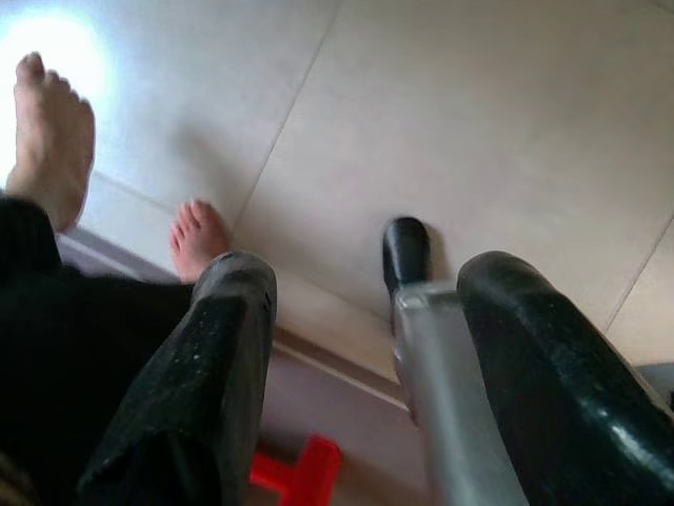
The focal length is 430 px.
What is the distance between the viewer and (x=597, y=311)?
0.643 meters

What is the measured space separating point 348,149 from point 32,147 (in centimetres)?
38.6

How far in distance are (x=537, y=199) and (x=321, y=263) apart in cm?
33.2

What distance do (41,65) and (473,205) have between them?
571 millimetres

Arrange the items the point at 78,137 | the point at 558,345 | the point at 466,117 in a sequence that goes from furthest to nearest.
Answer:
the point at 466,117 > the point at 78,137 > the point at 558,345

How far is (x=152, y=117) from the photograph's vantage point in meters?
0.644

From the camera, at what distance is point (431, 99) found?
619mm

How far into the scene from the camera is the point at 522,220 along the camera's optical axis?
0.630 meters

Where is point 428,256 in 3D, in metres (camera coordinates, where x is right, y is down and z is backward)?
(0.126, 0.007, -0.615)

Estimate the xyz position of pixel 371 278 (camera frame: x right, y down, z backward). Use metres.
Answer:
(0.047, 0.041, -0.651)

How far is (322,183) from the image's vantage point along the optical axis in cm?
64.0

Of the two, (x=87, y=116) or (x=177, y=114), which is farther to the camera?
(x=177, y=114)

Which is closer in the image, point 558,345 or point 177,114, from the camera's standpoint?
point 558,345

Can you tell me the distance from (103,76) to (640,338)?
0.904m

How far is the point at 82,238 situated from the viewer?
0.669m

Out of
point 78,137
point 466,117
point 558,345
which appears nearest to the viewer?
point 558,345

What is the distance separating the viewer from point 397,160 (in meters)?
0.630

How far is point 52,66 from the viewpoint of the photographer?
2.123 ft

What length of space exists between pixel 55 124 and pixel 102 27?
0.254 m

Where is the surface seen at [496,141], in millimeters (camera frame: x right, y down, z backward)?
(227, -159, -621)

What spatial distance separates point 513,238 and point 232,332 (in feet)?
2.062

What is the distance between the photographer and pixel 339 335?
0.662 meters

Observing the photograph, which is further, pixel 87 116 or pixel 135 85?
pixel 135 85
